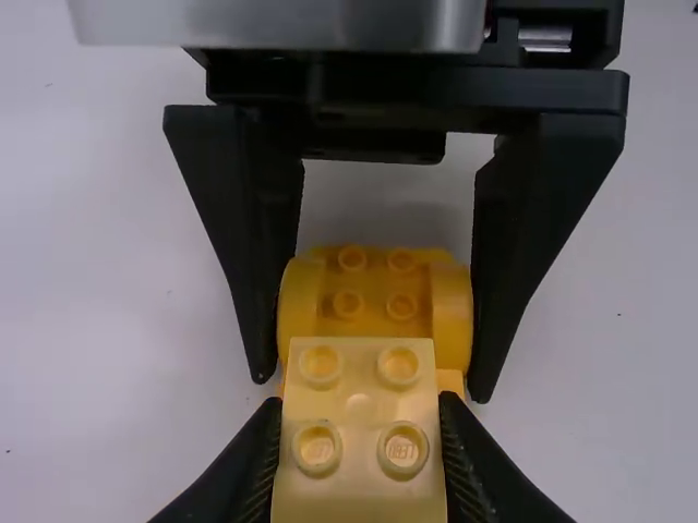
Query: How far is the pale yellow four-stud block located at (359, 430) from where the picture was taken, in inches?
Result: 3.6 in
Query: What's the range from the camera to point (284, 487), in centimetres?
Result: 8.5 cm
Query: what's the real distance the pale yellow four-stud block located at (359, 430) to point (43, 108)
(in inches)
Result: 9.5 in
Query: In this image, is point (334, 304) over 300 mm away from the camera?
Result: no
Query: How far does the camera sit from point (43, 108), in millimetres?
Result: 221 mm
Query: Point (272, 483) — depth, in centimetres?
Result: 7.8 cm
